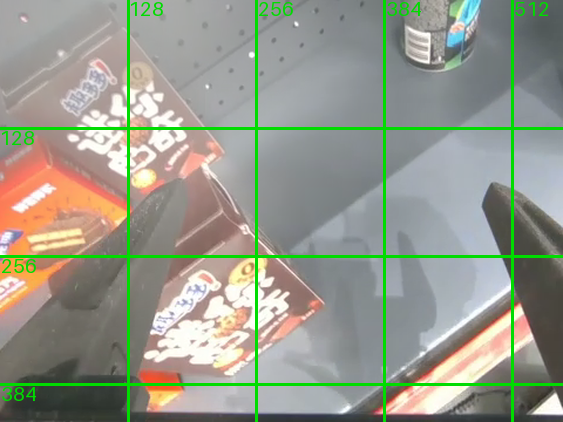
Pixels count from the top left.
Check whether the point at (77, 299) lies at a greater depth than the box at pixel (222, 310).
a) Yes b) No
b) No
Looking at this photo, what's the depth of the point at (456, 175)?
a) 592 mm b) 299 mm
b) 299 mm
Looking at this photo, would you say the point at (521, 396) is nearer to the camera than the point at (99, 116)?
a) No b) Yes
a) No
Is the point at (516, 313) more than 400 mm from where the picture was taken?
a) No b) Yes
a) No
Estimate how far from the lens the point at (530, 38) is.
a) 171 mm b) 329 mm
b) 329 mm
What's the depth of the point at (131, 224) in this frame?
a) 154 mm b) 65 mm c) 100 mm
c) 100 mm
